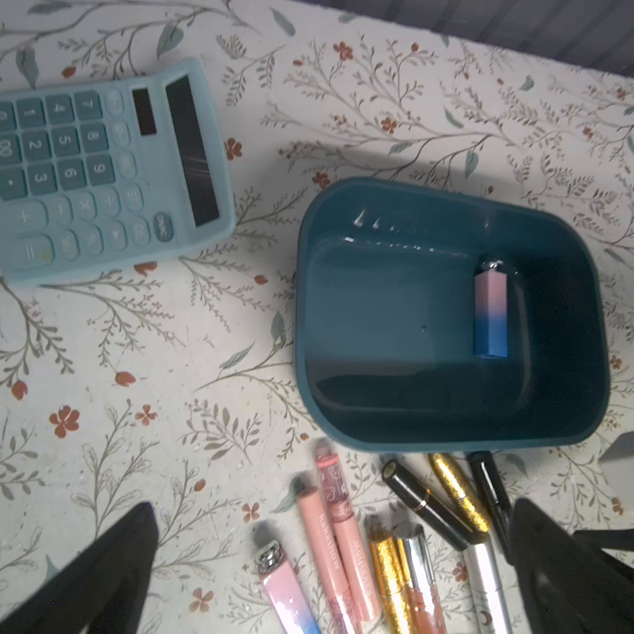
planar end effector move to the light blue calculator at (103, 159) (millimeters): 146 to the left; 69 up
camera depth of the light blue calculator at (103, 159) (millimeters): 229
